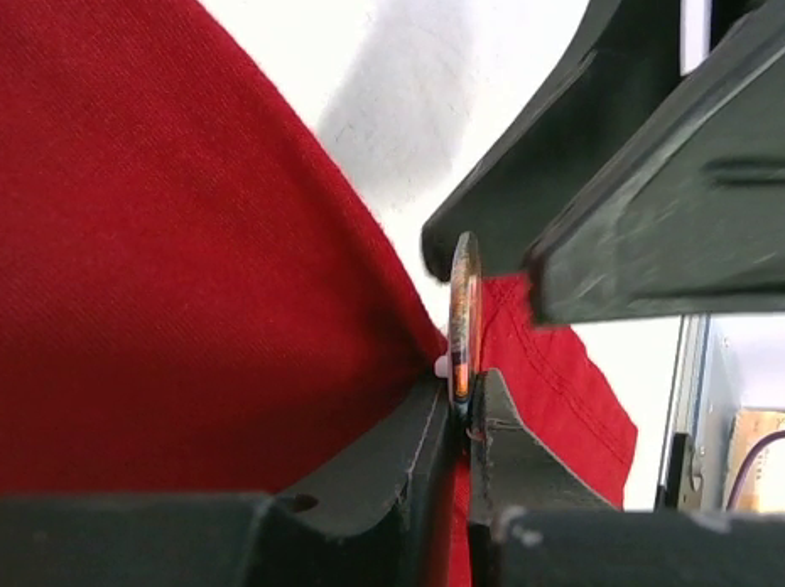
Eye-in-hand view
1. The fabric located at column 188, row 312: left or right of the hand?
A) right
B) left
B
